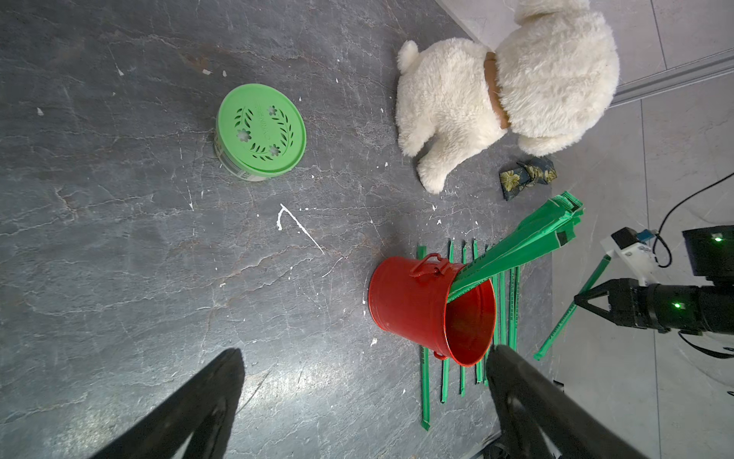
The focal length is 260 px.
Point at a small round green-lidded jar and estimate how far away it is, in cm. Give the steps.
Pixel: (260, 130)
Edges: (215, 130), (306, 134)
Size in the image = sqrt((306 - 215)^2 + (134 - 130)^2) = 91 px
Actual size: about 6.9 cm
Depth = focal length * actual size / size in the image = 260 * 6.9 / 91 = 19.7 cm
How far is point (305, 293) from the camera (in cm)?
27.0
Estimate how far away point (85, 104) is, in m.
0.18
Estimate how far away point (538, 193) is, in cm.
66.3
